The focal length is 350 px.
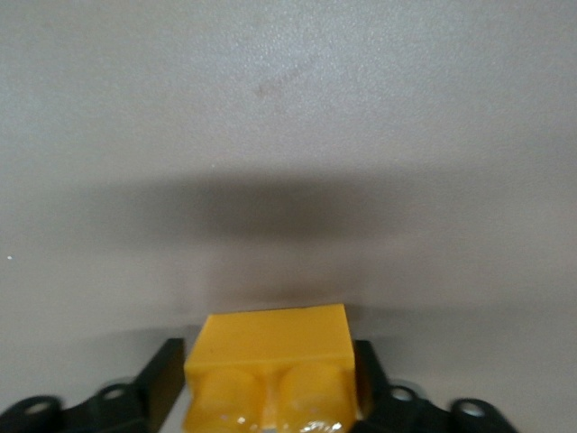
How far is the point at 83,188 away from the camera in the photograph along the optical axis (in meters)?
0.146

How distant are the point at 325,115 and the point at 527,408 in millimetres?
170

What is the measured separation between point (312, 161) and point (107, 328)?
0.402 feet

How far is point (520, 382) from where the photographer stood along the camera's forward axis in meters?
0.165

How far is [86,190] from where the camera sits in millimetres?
146

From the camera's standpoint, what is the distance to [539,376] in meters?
0.164

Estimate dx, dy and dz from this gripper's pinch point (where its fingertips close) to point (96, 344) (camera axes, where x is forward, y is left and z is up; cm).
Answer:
(0.1, 8.3, 0.3)

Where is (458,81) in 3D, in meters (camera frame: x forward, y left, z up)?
(0.133, -0.064, 0.053)

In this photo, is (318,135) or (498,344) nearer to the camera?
(318,135)

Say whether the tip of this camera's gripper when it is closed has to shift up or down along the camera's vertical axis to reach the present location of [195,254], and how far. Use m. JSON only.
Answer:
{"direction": "up", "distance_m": 0.047}

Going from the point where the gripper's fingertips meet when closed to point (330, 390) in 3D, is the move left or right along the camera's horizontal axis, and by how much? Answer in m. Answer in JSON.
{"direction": "right", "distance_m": 0.024}

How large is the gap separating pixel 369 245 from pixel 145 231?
0.096 meters

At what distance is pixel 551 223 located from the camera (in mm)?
146

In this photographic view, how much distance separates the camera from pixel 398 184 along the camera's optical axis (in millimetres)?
143

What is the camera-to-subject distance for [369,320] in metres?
0.159

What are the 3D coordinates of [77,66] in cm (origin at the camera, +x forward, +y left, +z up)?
(13.4, 8.3, 6.0)

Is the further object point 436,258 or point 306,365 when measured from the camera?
point 436,258

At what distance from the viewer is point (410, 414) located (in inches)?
3.92

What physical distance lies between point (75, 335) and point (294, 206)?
0.397 ft

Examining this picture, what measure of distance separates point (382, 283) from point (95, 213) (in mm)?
128

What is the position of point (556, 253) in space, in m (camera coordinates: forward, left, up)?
(0.149, -0.114, -0.014)

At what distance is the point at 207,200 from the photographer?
0.480ft

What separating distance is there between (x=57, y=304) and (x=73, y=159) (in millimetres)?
69

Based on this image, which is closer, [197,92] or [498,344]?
[197,92]

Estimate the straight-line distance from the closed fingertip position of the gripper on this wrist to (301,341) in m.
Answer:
0.034
